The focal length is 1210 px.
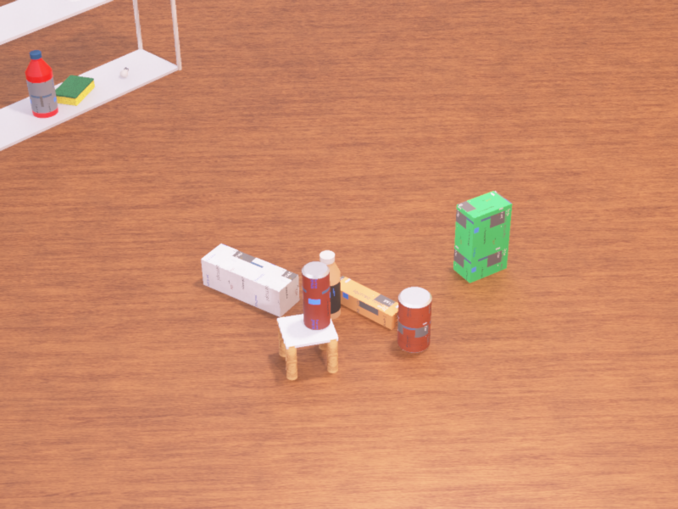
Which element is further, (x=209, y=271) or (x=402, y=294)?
(x=209, y=271)

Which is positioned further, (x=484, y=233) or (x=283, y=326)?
(x=484, y=233)

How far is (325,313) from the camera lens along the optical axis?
2.338m

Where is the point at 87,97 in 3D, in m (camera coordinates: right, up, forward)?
(-0.685, 0.429, 3.308)

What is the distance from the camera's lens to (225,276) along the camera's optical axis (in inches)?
101.22

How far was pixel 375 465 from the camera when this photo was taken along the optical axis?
2.187 m

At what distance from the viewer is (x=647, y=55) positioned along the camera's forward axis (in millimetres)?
3487

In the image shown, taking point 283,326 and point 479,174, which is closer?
point 283,326

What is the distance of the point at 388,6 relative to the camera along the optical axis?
3.780 m

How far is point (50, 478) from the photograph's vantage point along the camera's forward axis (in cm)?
216.9

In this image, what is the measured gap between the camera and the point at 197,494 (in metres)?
2.136

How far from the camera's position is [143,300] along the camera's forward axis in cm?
258.6

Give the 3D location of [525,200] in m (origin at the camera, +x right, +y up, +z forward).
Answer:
(0.442, 0.128, 2.882)

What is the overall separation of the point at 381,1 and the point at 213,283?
1533mm

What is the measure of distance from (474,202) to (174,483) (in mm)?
880

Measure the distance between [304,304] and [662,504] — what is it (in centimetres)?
74.8

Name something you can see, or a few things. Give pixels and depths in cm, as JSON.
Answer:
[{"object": "box", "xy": [481, 236], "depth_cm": 256.4}]

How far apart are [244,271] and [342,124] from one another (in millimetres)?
767
